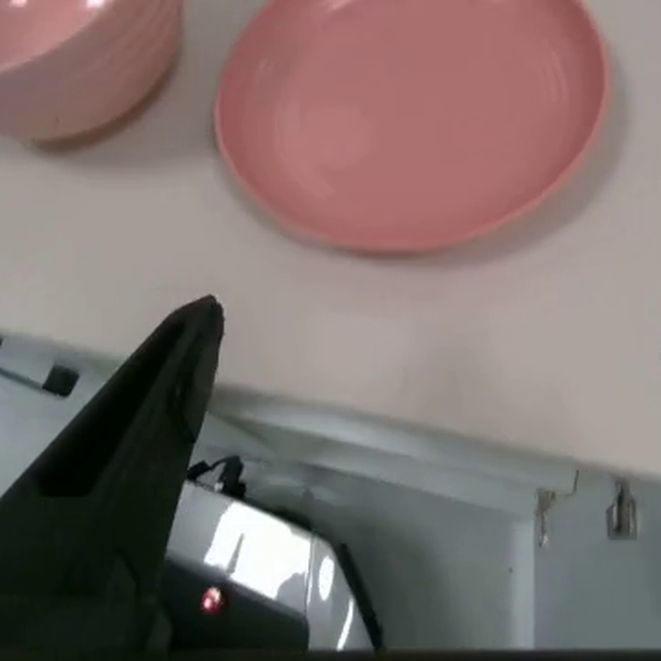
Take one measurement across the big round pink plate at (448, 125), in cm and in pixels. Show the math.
Actual span ≈ 16.6 cm
Endpoints: (217, 125), (601, 125)
Span in the image = 601 - 217 = 384 px
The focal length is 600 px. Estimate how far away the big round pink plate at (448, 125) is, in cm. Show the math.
Distance = focal length · actual span / span in the image = 600 · 16.6 / 384 = 25.9 cm
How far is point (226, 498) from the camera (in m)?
0.779
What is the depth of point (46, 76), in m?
0.227
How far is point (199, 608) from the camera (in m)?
0.753
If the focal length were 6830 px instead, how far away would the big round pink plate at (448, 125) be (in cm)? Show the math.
Distance = focal length · actual span / span in the image = 6830 · 16.6 / 384 = 295.3 cm
